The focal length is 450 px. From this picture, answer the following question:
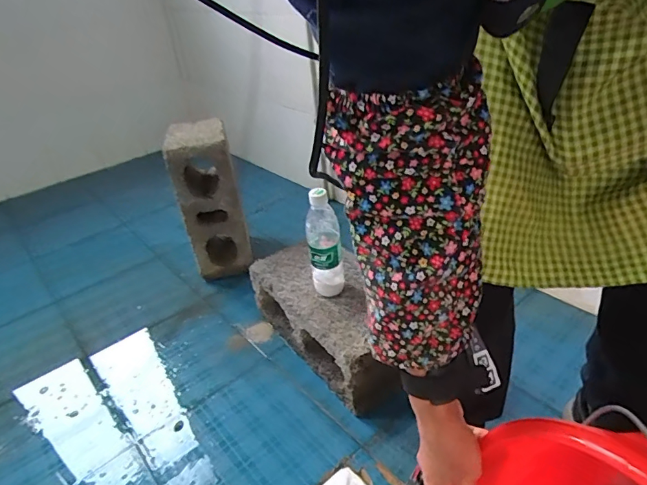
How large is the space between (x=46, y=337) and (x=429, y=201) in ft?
3.640

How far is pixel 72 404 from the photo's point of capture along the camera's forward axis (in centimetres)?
91.5

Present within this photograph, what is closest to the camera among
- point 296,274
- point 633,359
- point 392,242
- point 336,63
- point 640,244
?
point 336,63

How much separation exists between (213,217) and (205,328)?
27.2 centimetres

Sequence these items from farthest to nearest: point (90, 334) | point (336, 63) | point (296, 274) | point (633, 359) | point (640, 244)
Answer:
point (90, 334)
point (296, 274)
point (633, 359)
point (640, 244)
point (336, 63)

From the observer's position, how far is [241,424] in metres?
0.851

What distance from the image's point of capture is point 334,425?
2.701 feet

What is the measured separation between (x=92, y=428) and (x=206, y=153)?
24.74 inches

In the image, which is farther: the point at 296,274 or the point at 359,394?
the point at 296,274

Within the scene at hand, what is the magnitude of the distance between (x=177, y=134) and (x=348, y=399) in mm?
750

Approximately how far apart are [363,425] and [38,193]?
1.610 m

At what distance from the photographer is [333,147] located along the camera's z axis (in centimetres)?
33.6

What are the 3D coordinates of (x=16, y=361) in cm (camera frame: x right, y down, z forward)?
(-70.9, 27.6, 104.8)

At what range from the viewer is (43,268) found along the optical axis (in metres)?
1.341

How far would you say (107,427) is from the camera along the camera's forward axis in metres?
0.858

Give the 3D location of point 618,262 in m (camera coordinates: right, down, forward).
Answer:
(0.310, 0.021, 0.476)

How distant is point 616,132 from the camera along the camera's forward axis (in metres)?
0.417

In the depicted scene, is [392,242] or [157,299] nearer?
[392,242]

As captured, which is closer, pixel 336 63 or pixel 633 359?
pixel 336 63

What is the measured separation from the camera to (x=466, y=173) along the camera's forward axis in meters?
0.309

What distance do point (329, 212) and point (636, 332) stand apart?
49.9 cm

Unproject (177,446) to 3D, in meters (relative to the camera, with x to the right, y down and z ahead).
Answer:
(-0.262, 0.367, 0.816)

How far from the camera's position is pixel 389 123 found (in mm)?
281
